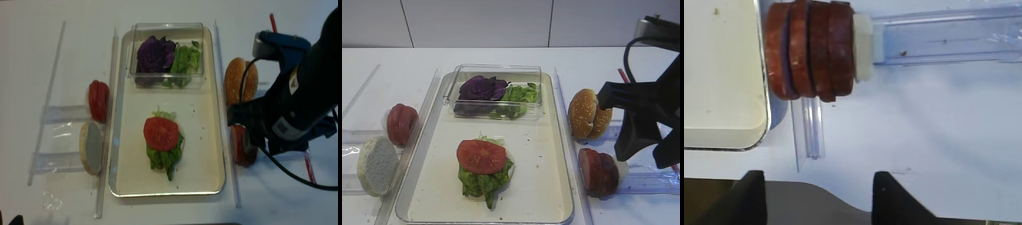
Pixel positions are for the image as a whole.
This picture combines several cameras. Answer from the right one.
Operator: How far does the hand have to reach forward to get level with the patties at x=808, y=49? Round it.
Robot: 8 cm or so.
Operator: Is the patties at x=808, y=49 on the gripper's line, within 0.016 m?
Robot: Nope.
